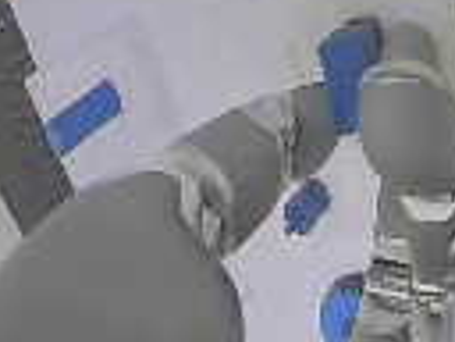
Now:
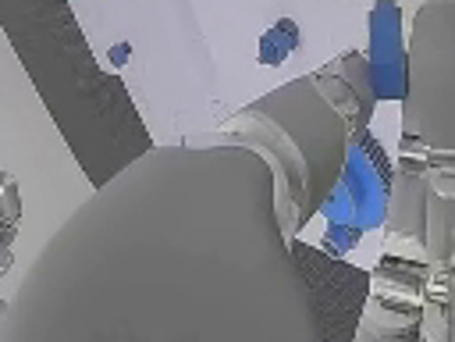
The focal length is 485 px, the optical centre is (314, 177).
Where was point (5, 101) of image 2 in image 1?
out of view
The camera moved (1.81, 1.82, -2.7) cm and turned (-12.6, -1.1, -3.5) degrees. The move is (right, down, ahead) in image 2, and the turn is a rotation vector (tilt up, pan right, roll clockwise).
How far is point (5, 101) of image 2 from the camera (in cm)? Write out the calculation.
In image 1: out of view, so can't triangulate
Depth by eye ≈ 119.5 cm
